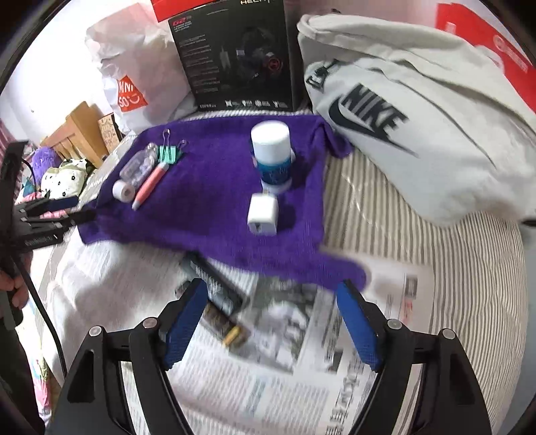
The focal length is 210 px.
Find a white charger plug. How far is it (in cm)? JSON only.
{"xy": [263, 215], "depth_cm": 18.7}
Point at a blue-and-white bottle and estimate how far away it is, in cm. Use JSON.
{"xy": [272, 152], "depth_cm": 17.7}
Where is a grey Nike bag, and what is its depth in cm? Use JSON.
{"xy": [418, 113], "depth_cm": 13.7}
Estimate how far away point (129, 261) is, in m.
0.216
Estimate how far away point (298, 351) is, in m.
0.151
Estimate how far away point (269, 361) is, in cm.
15.0
